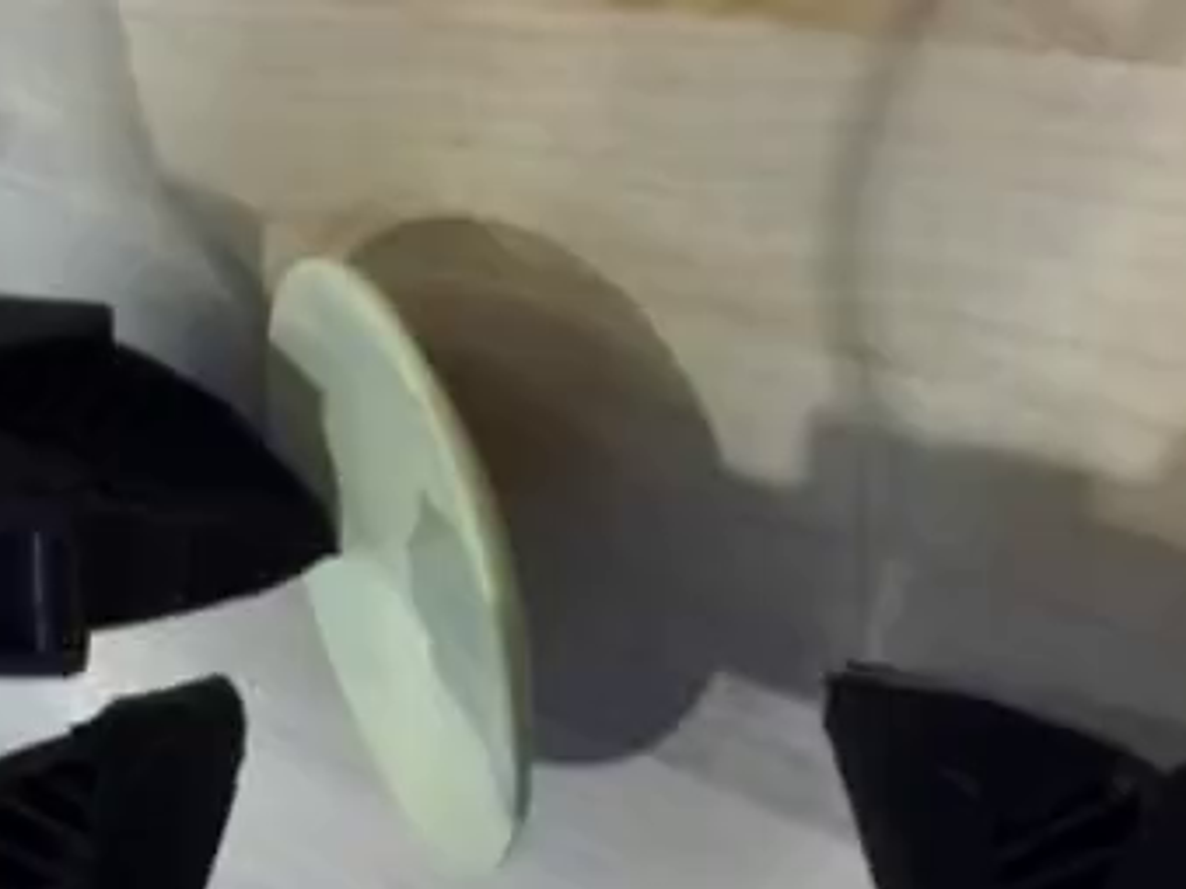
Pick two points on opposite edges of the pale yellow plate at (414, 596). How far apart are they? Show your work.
Physical span ≈ 10.7 cm
Opposite edges: (340, 263), (474, 865)
Span in pixels = sqrt((474 - 340)^2 + (865 - 263)^2) = 617 px
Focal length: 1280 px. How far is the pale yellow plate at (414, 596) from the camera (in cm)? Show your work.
Depth = focal length * physical span / span in pixels = 1280 * 10.7 / 617 = 22.2 cm
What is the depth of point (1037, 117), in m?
0.169
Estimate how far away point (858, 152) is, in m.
0.184
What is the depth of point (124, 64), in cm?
26.1
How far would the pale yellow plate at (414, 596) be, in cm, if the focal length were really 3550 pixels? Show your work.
Depth = focal length * physical span / span in pixels = 3550 * 10.7 / 617 = 61.6 cm
